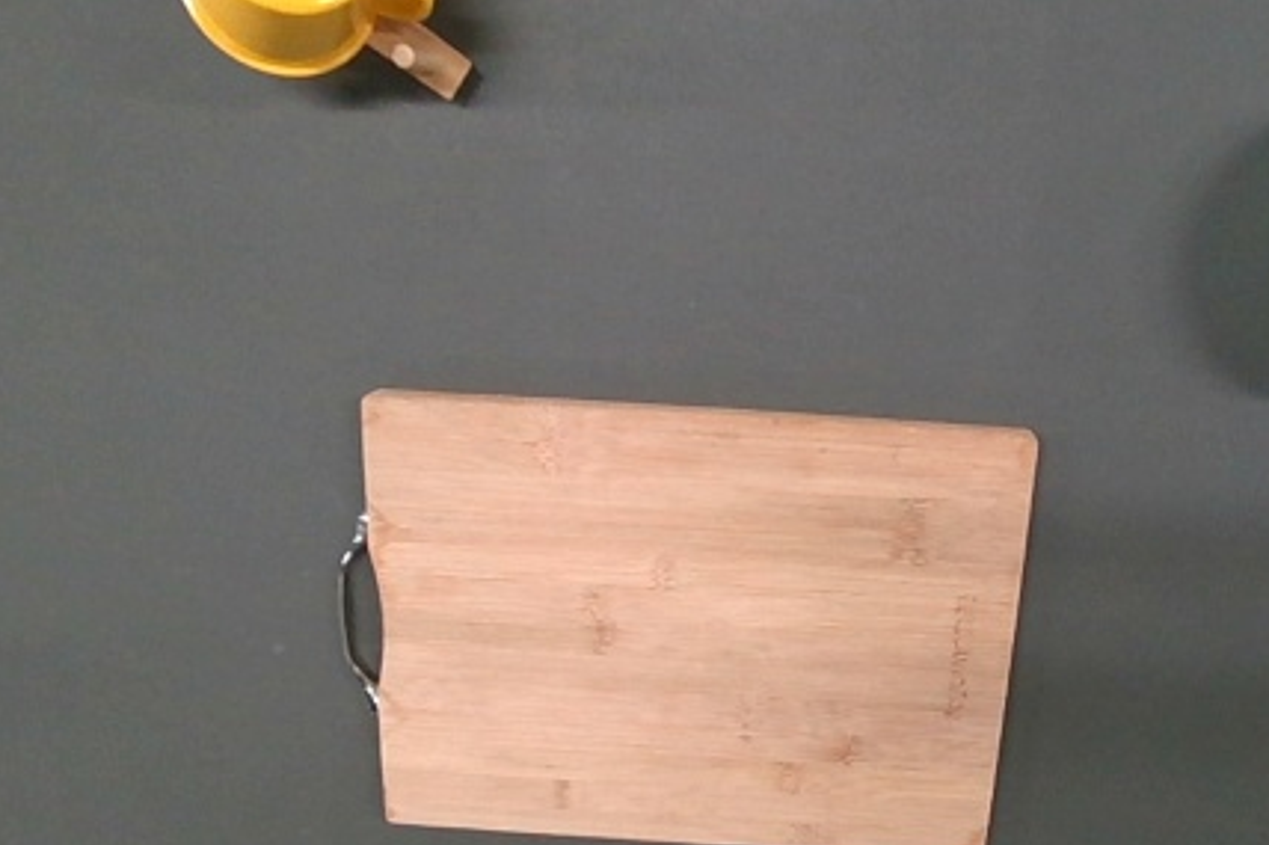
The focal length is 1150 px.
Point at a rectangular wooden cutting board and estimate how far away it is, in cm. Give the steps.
Location: (692, 621)
Edge pixels: (379, 605), (1012, 646)
Size in pixels = sqrt((1012 - 379)^2 + (646 - 605)^2) = 634 px
Physical size ≈ 32.8 cm
Distance = focal length * physical size / size in pixels = 1150 * 32.8 / 634 = 59.5 cm
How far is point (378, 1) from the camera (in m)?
0.457
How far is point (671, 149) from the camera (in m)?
0.534
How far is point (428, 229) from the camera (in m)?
0.546
